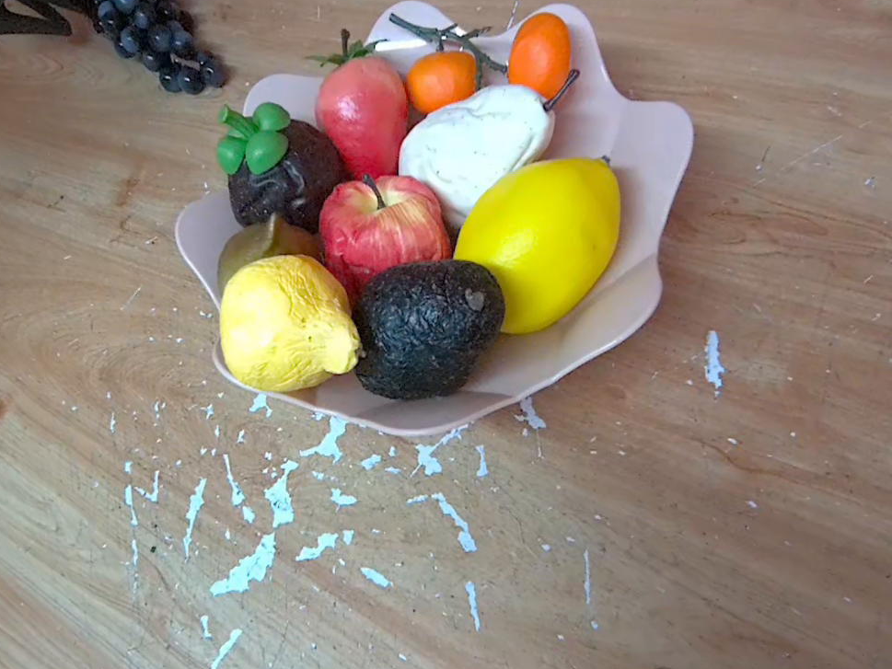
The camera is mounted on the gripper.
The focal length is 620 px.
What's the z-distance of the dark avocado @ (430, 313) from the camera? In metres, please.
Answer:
That's 0.239 m.
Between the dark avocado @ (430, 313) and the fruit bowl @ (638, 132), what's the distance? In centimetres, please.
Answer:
That's roughly 15.0 cm.
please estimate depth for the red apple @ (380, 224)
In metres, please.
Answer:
Somewhere near 0.291 m.
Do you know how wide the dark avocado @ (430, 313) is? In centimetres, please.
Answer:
5.7 cm
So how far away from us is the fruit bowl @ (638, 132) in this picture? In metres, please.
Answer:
About 0.303 m.
